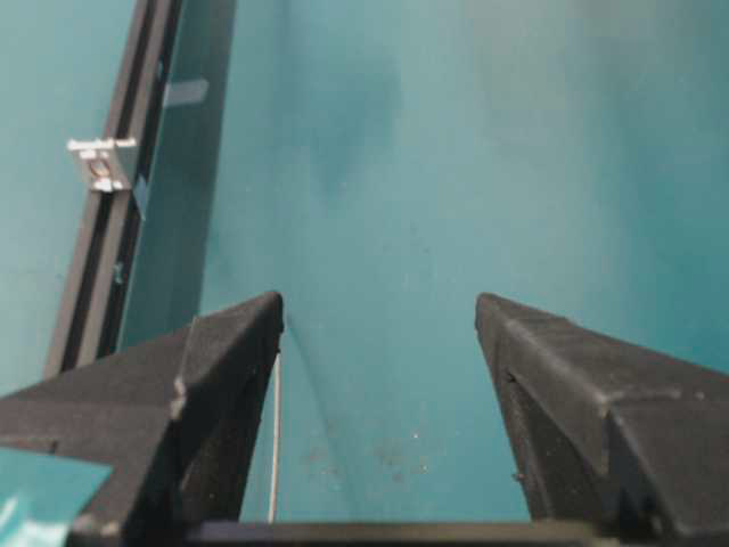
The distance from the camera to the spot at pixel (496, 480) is 28.9 cm.
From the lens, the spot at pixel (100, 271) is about 30.3 cm away.
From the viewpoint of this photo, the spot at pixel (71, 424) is 7.7 cm away.
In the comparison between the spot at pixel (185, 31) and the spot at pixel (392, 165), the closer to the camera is the spot at pixel (392, 165).
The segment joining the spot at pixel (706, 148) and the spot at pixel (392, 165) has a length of 16.5 cm.
